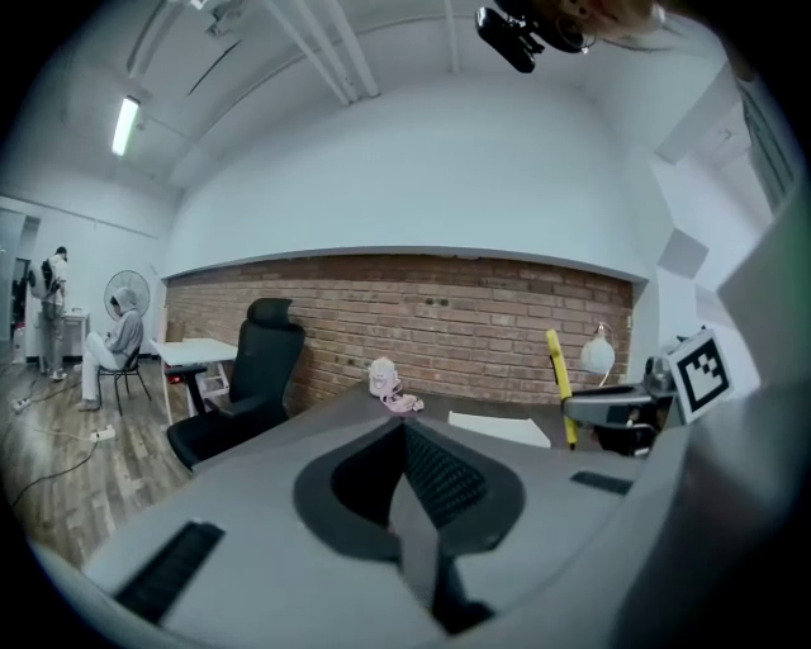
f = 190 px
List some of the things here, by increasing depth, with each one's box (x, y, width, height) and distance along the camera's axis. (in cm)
1. yellow level tool: [546, 330, 32, 120]; 19.6 cm
2. white paper sheet: [449, 411, 102, 36]; 44.4 cm
3. black chair: [165, 298, 139, 170]; 92.9 cm

